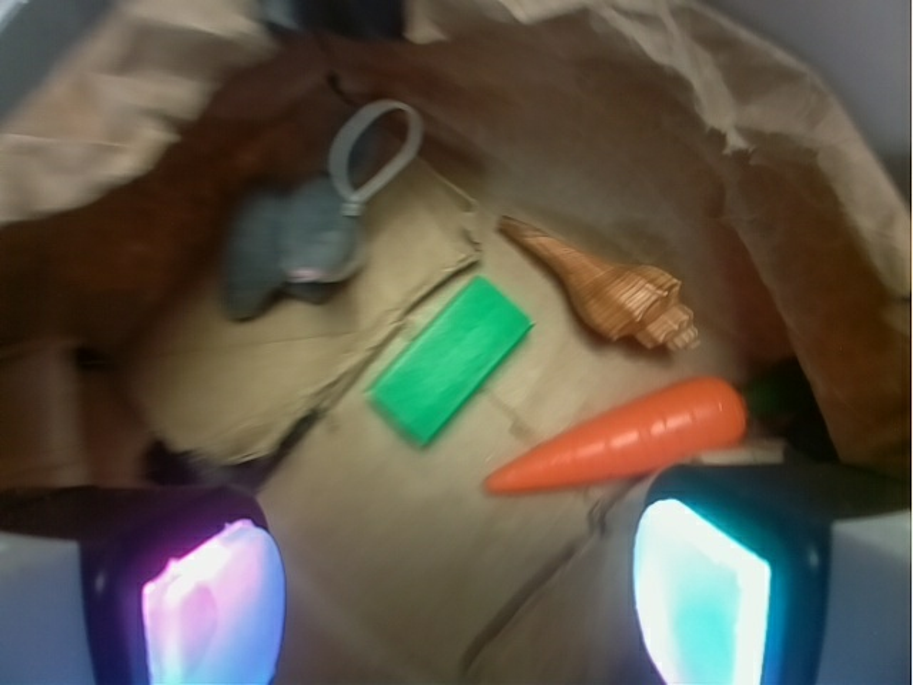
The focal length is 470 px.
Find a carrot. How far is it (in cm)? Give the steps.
Pixel: (619, 435)
Edge pixels: (484, 485), (745, 401)
Apparent span = √((745 − 484)² + (485 − 401)²) = 274 px
Physical span ≈ 9.9 cm
Depth = focal length × physical span ÷ apparent span = 470 × 9.9 ÷ 274 = 17.0 cm
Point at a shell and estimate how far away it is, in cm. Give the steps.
Pixel: (605, 286)
Edge pixels: (584, 324), (606, 260)
Apparent span = √((606 − 584)² + (324 − 260)²) = 68 px
Physical span ≈ 2.5 cm
Depth = focal length × physical span ÷ apparent span = 470 × 2.5 ÷ 68 = 17.3 cm
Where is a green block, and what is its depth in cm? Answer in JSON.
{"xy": [450, 356], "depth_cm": 17.4}
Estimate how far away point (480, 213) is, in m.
0.197
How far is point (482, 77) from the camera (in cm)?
16.3
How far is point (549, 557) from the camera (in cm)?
17.7
